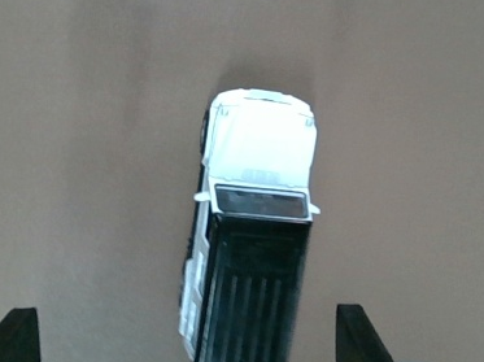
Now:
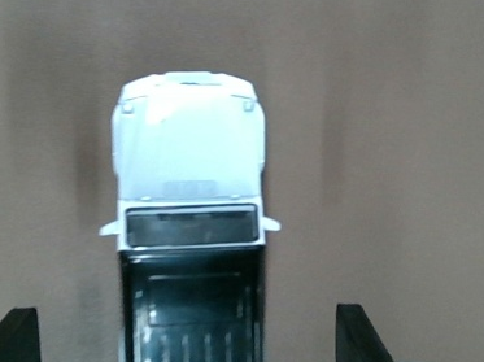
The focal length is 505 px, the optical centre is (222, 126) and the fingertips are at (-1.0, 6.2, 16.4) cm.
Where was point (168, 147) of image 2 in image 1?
[249, 144]
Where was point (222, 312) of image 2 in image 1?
[276, 264]
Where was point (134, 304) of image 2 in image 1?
[218, 250]
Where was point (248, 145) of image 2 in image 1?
[304, 151]
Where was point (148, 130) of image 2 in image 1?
[237, 130]
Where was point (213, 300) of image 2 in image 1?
[271, 255]
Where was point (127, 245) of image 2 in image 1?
[219, 209]
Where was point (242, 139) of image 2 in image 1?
[300, 145]
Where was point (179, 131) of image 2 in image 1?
[258, 134]
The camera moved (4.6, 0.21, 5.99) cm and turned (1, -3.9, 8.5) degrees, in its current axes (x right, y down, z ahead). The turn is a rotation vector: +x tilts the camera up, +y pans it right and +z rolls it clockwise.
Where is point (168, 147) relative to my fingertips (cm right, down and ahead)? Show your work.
Match in image 1: (249, 144)
Lens distortion: small
Corrected for the turn = (249, 144) rotated by (-1, 3.9, -8.5) degrees = (287, 146)
Shift in x = 287 − 168 = 119 px
Pixels from centre = 287 − 222 = 65 px
Depth = (focal length × move right − pixels from centre × move ahead) ÷ shift = (505 × 4.6 − 65 × 5.99) ÷ 119 = (2323 − 389.35) ÷ 119 = 1933.65 ÷ 119 = 16.2 cm
Right of the camera = (x − centre x) × depth ÷ focal length = (168 − 222) × 16.2 ÷ 505 = -1.7 cm
Down from the camera = (y − centre y) × depth ÷ focal length = (147 − 126) × 16.2 ÷ 505 = 0.7 cm
From the fingertips = (right, down, depth) − fingertips = (-1.7, 0.7, 16.2) − (-1.0, 6.2, 16.4) = (-0.7, -5.5, -0.2) cm
Between the fingers? no
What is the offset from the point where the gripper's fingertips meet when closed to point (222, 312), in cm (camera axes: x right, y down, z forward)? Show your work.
Match in image 1: (276, 264)
Lens distortion: small
Corrected for the turn = (276, 264) rotated by (-1, 3.9, -8.5) degrees = (332, 263)
Shift in x = 332 − 222 = 110 px
Pixels from centre = 332 − 222 = 110 px
Depth = (focal length × move right − pixels from centre × move ahead) ÷ shift = (505 × 4.6 − 110 × 5.99) ÷ 110 = (2323 − 658.9) ÷ 110 = 1664.1 ÷ 110 = 15.1 cm
Right of the camera = (x − centre x) × depth ÷ focal length = (222 − 222) × 15.1 ÷ 505 = 0.0 cm
Down from the camera = (y − centre y) × depth ÷ focal length = (312 − 126) × 15.1 ÷ 505 = 5.6 cm
From the fingertips = (right, down, depth) − fingertips = (0.0, 5.6, 15.1) − (-1.0, 6.2, 16.4) = (1.0, -0.6, -1.3) cm
Between the fingers? yes
